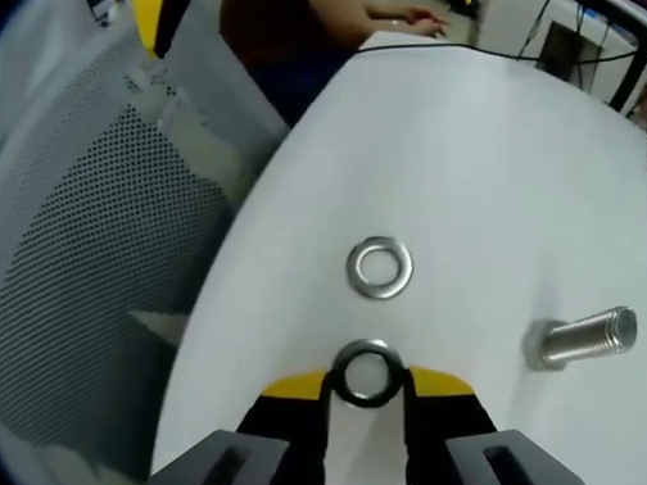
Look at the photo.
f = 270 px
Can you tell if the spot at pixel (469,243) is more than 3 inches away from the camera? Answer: yes
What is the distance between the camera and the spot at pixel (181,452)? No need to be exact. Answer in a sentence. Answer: From the lens, the spot at pixel (181,452) is about 5 inches away.
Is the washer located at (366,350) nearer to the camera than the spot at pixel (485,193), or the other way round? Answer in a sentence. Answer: Looking at the spot at pixel (485,193) and the washer located at (366,350), what sits nearer the lens is the washer located at (366,350).
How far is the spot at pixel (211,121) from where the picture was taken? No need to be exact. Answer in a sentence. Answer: The spot at pixel (211,121) lies at roughly 7 inches from the camera.
